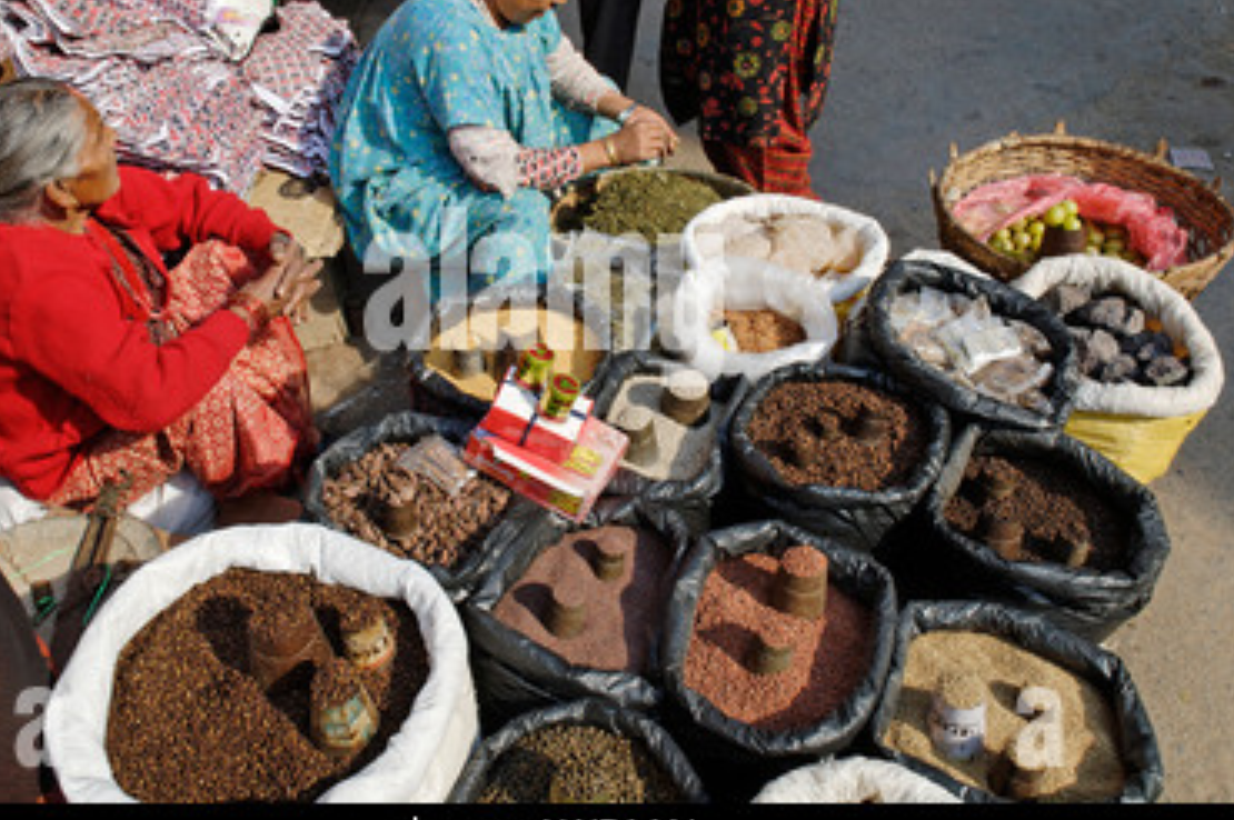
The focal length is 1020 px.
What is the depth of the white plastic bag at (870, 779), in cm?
168.5
